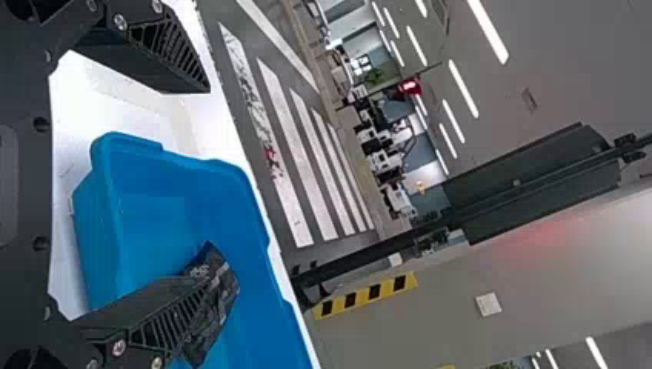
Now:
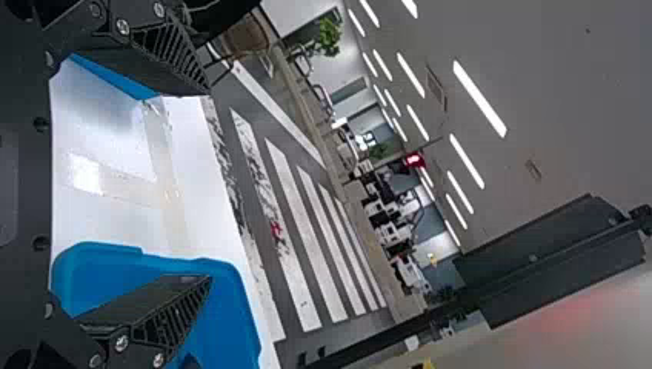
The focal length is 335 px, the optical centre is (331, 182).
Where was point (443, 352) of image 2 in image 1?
[424, 267]
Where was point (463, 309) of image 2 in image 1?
[446, 228]
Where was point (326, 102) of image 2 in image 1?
[321, 20]
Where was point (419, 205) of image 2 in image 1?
[411, 133]
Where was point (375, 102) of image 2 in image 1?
[373, 21]
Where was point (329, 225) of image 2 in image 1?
[322, 151]
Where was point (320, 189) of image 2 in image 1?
[313, 115]
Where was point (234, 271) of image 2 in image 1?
[244, 175]
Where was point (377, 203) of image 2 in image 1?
[370, 130]
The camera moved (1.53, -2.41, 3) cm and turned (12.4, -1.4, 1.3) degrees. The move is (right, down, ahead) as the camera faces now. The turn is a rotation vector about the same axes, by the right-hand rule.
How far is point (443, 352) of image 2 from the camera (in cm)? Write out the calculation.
Same point in image 1: (424, 267)
Lens distortion: small
Without the rotation = (424, 267) rotated by (-12.4, 1.4, -1.3) degrees = (444, 349)
Shift in y = 349 − 352 = -3 px, too small to triangulate
Depth by eye ≈ 212.9 cm
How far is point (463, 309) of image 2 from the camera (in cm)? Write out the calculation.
Same point in image 1: (446, 228)
Lens distortion: small
Without the rotation = (446, 228) rotated by (-12.4, 1.4, -1.3) degrees = (464, 303)
Shift in y = 303 − 309 = -6 px, too small to triangulate
Depth by eye ≈ 143.6 cm
